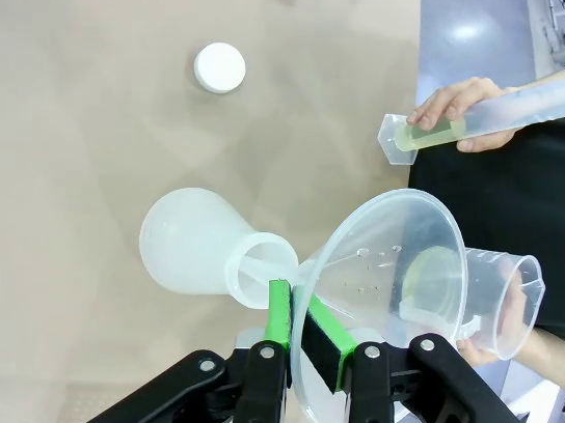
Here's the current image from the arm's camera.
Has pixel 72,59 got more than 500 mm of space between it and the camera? no
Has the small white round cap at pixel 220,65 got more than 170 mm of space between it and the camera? yes
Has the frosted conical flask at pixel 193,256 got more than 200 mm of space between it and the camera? yes
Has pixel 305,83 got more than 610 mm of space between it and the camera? no
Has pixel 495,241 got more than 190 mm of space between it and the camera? yes
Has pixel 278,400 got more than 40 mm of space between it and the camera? yes
